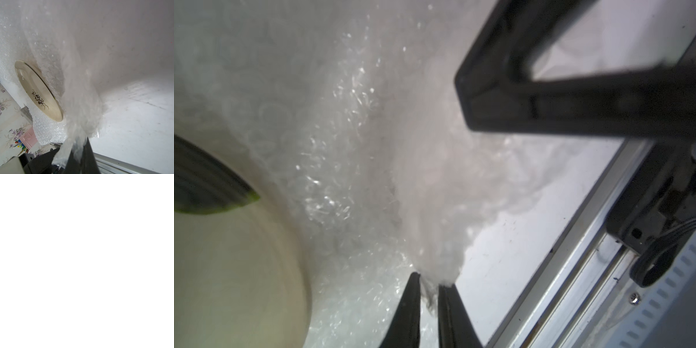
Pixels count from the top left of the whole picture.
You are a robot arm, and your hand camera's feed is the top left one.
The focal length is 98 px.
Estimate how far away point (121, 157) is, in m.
0.179
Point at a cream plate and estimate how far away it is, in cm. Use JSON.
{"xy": [31, 84], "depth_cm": 24.9}
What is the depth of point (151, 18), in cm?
6.0
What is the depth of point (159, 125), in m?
0.097
